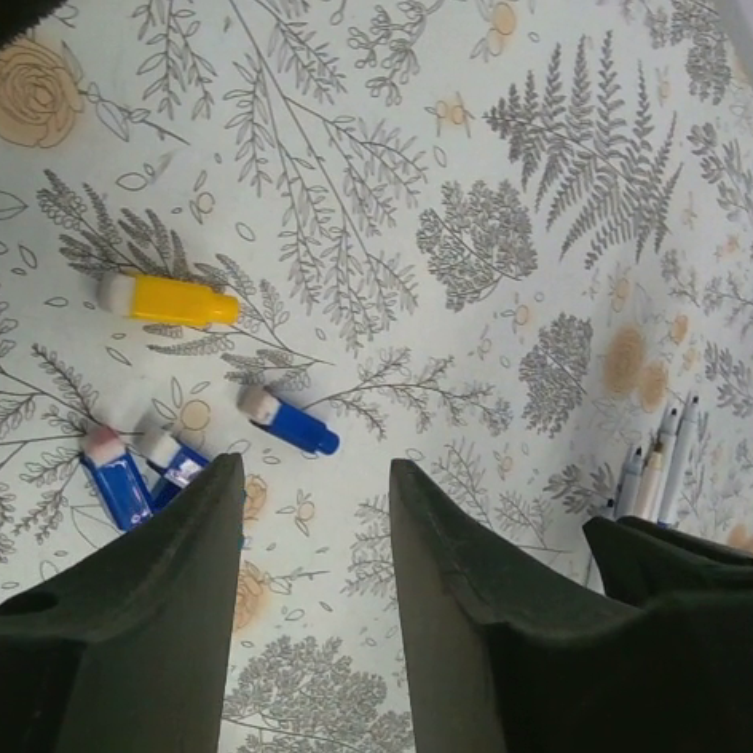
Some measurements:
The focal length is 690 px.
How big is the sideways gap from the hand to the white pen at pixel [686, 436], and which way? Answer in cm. 22.7 cm to the right
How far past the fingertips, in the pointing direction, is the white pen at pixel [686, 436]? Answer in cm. 17.2 cm
